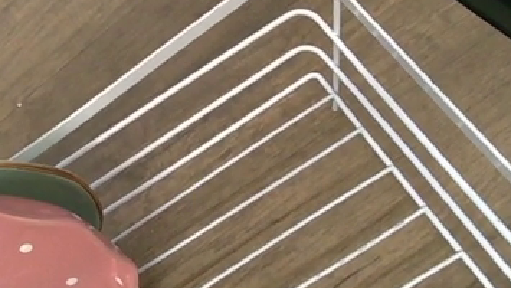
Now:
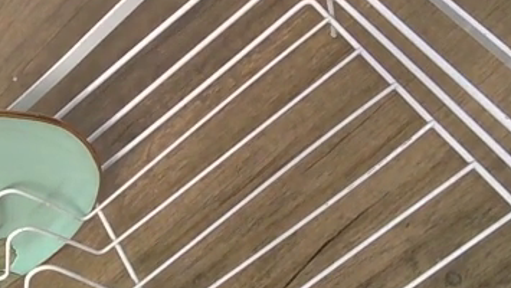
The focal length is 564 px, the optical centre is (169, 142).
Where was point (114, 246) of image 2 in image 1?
out of view
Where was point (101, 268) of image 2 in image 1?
out of view
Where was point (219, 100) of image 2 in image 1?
[225, 154]
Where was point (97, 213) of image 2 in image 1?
hidden
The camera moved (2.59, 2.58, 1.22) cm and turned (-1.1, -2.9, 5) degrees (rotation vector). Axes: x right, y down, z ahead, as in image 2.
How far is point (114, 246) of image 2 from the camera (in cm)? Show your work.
Same point in image 1: out of view, so can't triangulate
Depth by eye ≈ 38.9 cm
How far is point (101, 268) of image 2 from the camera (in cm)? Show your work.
Same point in image 1: out of view, so can't triangulate
Depth by eye ≈ 38.8 cm
